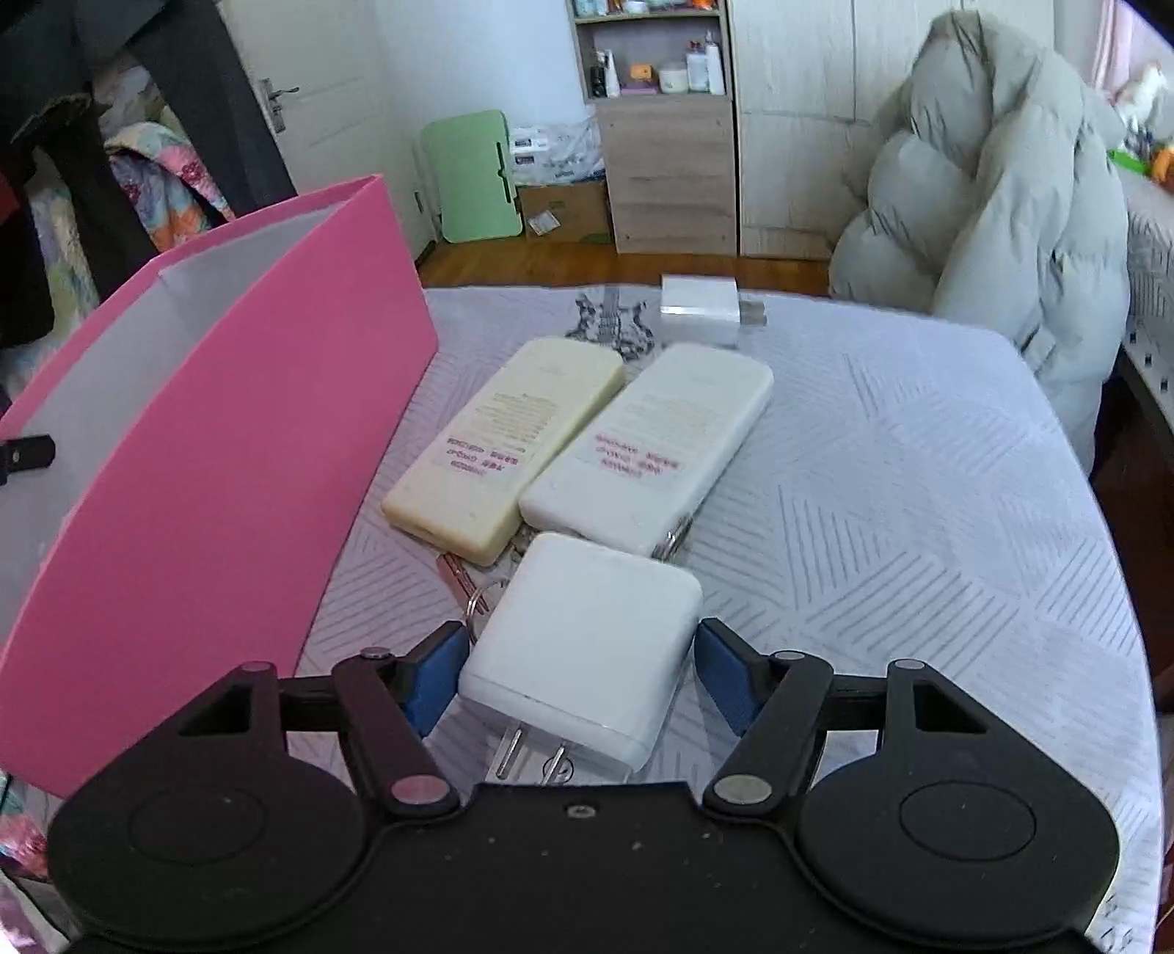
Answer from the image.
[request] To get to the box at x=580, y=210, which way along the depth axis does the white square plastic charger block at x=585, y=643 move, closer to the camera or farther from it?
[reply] farther
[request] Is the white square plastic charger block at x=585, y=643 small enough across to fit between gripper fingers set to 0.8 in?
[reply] no
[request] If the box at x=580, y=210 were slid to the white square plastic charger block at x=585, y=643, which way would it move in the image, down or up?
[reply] down
